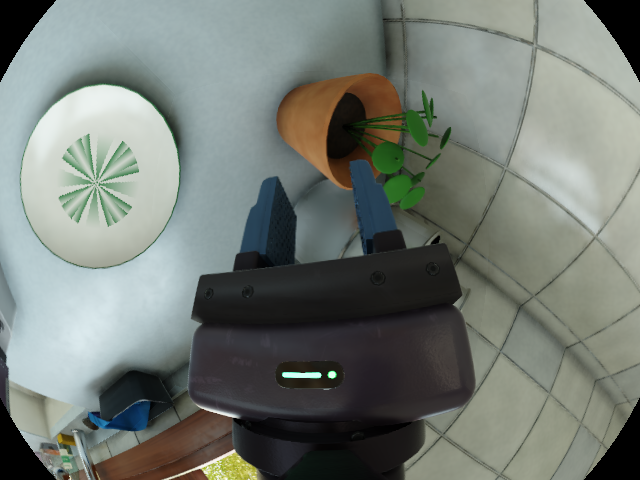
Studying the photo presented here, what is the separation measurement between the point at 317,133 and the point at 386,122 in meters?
0.115

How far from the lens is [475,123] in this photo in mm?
238

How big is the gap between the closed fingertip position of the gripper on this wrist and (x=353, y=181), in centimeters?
2.8

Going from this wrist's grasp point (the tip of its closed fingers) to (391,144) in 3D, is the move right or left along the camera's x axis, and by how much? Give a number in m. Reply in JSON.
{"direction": "right", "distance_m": 0.054}

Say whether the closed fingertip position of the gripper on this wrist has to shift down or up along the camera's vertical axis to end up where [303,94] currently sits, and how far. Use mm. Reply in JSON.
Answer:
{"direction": "up", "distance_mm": 122}

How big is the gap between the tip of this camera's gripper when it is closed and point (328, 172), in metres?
0.073

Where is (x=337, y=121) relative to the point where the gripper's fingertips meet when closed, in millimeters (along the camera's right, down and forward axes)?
(19, -100, 81)

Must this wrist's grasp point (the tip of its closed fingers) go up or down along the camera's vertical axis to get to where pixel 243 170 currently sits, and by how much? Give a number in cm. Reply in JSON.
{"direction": "up", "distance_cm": 5.8}

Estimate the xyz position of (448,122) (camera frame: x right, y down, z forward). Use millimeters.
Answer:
(214, -196, 276)

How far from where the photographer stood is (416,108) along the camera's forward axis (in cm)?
30.6

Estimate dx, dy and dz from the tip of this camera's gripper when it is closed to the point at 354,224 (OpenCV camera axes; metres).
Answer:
(0.046, 0.009, 0.153)

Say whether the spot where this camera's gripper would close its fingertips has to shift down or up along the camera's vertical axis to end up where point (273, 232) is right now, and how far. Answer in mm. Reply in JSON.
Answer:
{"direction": "down", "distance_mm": 26}

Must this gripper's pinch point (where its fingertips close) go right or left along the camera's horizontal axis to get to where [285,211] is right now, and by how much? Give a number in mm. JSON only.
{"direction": "left", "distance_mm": 20}

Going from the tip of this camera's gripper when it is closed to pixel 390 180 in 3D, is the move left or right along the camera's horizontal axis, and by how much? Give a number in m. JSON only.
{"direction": "right", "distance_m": 0.057}

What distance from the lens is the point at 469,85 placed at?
203mm

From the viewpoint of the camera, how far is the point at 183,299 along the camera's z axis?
283 millimetres

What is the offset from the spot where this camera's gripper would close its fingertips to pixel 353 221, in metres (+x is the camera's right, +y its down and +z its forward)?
(0.045, 0.005, 0.155)

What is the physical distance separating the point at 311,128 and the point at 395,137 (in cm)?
12.1

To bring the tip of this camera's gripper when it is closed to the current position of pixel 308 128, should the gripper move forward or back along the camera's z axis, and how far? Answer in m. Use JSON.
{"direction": "forward", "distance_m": 0.050}

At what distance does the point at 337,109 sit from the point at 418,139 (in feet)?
0.368
